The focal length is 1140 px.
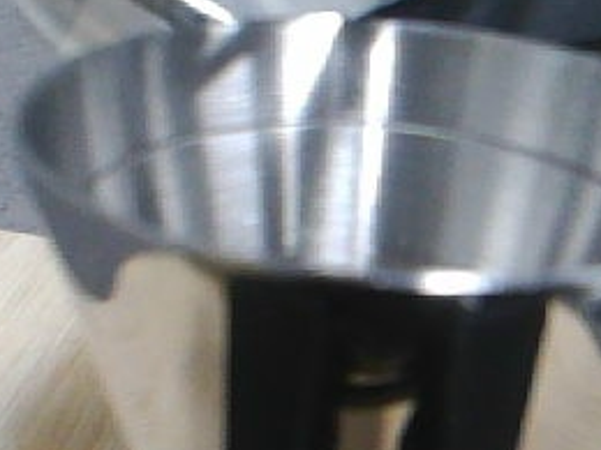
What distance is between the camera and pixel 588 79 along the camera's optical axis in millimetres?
85

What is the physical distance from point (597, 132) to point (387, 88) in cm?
1.7

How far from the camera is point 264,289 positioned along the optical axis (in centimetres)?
5.2

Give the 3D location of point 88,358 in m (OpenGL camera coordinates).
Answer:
(-0.051, -0.032, -0.275)

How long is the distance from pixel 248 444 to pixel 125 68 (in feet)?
0.114

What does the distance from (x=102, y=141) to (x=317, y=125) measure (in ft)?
0.059

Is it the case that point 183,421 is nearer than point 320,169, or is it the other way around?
point 183,421

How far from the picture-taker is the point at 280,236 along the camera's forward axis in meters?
0.089

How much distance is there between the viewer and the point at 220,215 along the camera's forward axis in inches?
3.43

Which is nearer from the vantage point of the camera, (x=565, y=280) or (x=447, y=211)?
(x=565, y=280)

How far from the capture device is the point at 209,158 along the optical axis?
8.8 cm

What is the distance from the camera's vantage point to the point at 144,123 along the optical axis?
3.35 inches

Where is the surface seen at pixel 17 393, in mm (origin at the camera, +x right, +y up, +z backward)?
(-64, -39, -260)

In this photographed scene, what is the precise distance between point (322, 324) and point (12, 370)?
0.228 m

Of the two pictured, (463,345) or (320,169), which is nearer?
(463,345)

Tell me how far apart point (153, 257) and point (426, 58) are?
0.041 m

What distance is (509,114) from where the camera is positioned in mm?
87

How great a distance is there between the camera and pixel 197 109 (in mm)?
88

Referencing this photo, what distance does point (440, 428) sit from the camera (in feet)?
0.185

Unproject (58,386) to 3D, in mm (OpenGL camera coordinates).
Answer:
(-56, -38, -264)
